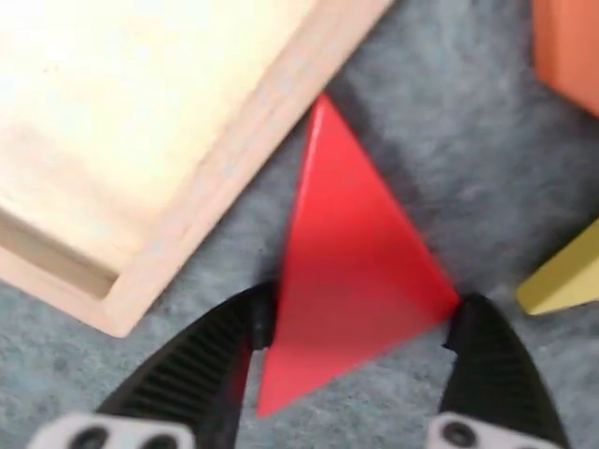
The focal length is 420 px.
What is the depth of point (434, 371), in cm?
13.3
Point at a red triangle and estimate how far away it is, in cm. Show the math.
Location: (346, 271)
Edge pixels: (285, 253), (451, 285)
Span in the image = √((451 − 285)² + (285 − 253)²) = 169 px
Real span ≈ 4.6 cm
Depth = focal length × real span ÷ span in the image = 420 × 4.6 ÷ 169 = 11.4 cm
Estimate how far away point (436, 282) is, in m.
0.112
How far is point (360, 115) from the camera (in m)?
0.098
